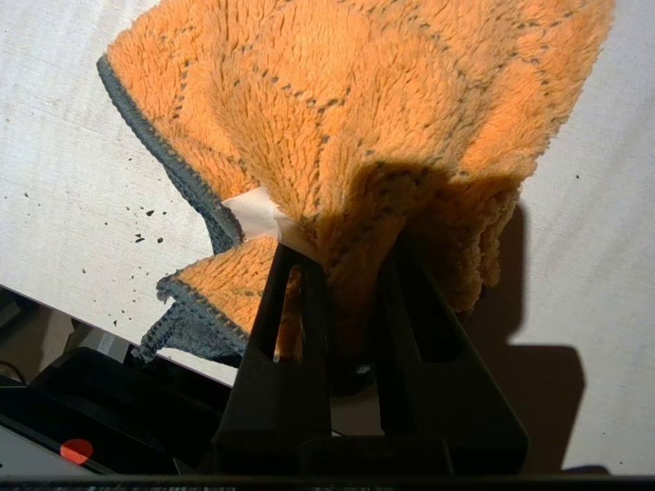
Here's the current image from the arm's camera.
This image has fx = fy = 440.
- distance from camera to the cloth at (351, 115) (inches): 4.3
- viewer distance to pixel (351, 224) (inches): 4.1
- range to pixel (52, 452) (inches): 11.2
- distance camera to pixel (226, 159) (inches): 4.8
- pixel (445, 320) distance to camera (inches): 3.5
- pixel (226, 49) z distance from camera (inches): 4.5
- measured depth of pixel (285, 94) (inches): 4.3
